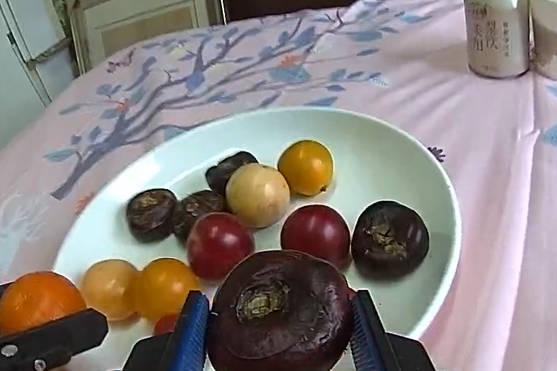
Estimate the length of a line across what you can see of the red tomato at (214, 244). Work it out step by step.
Real size ≈ 3.7 cm
Edges: (191, 265), (241, 222)
Apparent size = √((241 − 191)² + (265 − 222)²) = 66 px
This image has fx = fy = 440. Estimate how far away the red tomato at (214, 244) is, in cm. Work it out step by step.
Depth = focal length × real size ÷ apparent size = 440 × 3.7 ÷ 66 = 24.7 cm
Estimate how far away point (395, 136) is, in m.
0.283
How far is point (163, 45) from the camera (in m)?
0.674
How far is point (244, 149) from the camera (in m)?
0.341
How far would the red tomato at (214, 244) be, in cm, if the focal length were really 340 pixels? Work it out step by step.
Depth = focal length × real size ÷ apparent size = 340 × 3.7 ÷ 66 = 19.1 cm
